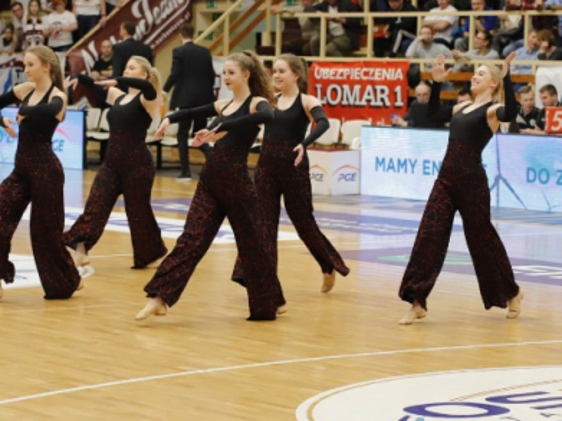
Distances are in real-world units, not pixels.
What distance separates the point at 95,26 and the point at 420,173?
11.2 m

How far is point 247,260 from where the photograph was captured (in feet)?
40.3

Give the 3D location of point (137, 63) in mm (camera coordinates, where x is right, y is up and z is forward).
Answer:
(-1291, 1317, 14448)

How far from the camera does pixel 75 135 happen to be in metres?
26.2

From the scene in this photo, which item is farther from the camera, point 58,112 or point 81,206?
point 81,206

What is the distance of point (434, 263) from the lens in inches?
485

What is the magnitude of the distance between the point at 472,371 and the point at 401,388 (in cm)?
78

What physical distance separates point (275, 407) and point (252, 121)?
336cm

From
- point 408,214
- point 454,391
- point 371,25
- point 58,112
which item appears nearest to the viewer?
point 454,391

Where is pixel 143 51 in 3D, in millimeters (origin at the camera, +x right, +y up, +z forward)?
(-2042, 2361, 23803)

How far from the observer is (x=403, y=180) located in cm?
2252

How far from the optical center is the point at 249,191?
1211 cm

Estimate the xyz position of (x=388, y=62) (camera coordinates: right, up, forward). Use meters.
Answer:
(1.65, 2.26, 24.67)

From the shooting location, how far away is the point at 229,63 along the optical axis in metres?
12.1

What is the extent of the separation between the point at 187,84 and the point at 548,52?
202 inches

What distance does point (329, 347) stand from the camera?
36.9 ft

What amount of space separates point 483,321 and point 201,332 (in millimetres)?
2270

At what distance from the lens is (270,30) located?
29.9 m

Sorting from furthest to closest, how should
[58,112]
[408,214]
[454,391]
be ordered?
[408,214] → [58,112] → [454,391]

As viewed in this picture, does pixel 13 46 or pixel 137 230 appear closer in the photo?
pixel 137 230

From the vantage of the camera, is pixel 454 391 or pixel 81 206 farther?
pixel 81 206

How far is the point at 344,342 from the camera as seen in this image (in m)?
11.4

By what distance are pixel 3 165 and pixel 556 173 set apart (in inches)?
405
